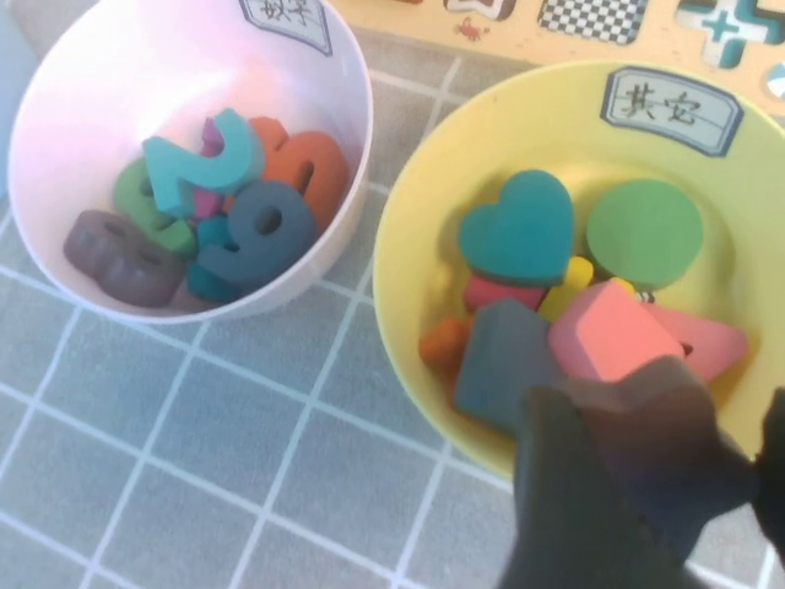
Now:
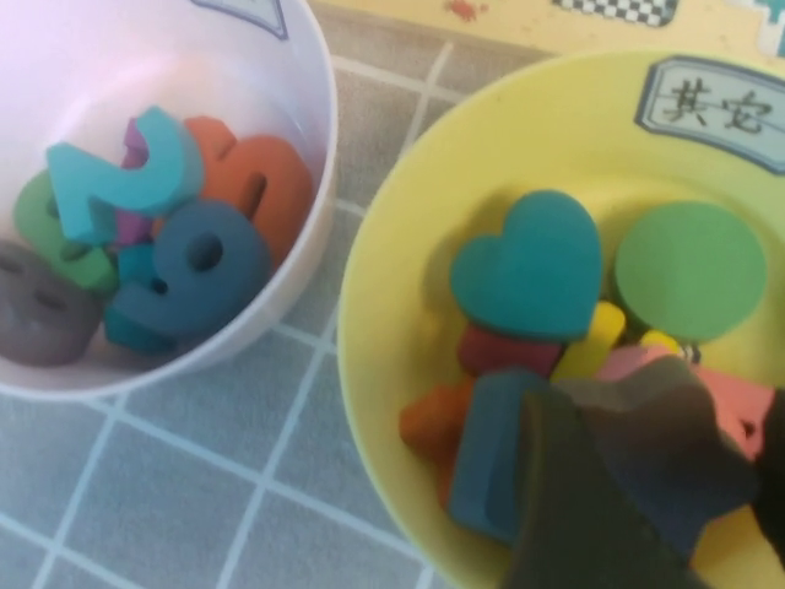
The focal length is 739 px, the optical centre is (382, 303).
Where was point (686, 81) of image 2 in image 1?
[636, 85]
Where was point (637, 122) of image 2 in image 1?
[602, 117]
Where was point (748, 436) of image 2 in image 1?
[688, 354]
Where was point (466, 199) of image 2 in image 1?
[471, 178]
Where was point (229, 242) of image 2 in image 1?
[287, 212]
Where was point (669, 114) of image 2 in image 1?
[625, 111]
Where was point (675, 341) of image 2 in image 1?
[632, 286]
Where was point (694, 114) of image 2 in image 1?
[645, 110]
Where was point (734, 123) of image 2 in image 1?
[674, 117]
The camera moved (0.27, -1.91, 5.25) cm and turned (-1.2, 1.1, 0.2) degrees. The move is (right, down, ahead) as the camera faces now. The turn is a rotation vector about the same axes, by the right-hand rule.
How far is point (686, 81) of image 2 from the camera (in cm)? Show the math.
In image 1: (636, 85)
Lens distortion: small
Corrected for the turn = (636, 85) rotated by (1.2, -1.1, -0.2) degrees = (621, 69)
Parallax in x = 621 - 686 = -65 px
Pixels from centre = 621 - 382 = 239 px
Depth = (focal length * move right - pixels from centre * move ahead) / parallax = (739 * 0.27 - 239 * 5.25) / (-65) = (199.53 - 1254.75) / (-65) = -1055.22 / (-65) = 16.2 cm
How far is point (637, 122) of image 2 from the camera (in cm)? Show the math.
In image 1: (602, 117)
Lens distortion: small
Corrected for the turn = (602, 117) rotated by (1.2, -1.1, -0.2) degrees = (587, 101)
Parallax in x = 587 - 637 = -50 px
Pixels from centre = 587 - 382 = 205 px
Depth = (focal length * move right - pixels from centre * move ahead) / parallax = (739 * 0.27 - 205 * 5.25) / (-50) = (199.53 - 1076.25) / (-50) = -876.72 / (-50) = 17.5 cm
